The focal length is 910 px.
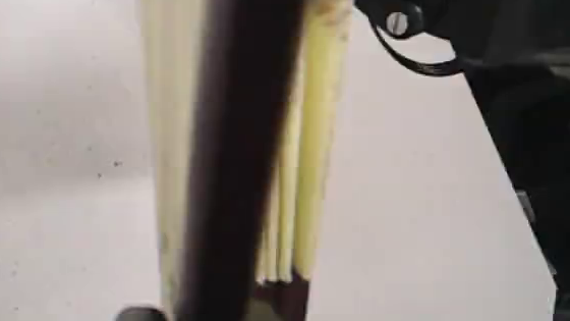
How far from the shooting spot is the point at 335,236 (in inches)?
17.11

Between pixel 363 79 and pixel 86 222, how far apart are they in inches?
10.45

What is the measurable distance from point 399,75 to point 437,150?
5.6 centimetres

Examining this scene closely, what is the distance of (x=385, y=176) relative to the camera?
50.6 cm

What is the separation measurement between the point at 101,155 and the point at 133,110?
29mm

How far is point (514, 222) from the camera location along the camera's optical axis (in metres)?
0.69

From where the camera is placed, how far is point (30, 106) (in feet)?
0.91

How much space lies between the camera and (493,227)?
2.103 feet

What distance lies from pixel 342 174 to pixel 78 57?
7.43 inches

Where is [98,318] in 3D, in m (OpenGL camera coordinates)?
(-0.057, -0.048, -0.276)

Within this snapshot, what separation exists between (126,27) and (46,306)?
11.8 cm

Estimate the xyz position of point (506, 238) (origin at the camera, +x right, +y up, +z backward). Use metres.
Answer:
(0.152, -0.054, -0.662)

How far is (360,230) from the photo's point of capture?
18.15 inches

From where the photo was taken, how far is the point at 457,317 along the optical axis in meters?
0.54

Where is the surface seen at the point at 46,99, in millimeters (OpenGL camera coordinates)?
(-75, 19, -283)

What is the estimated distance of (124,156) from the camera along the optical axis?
31.0 centimetres

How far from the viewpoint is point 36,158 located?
0.890 ft
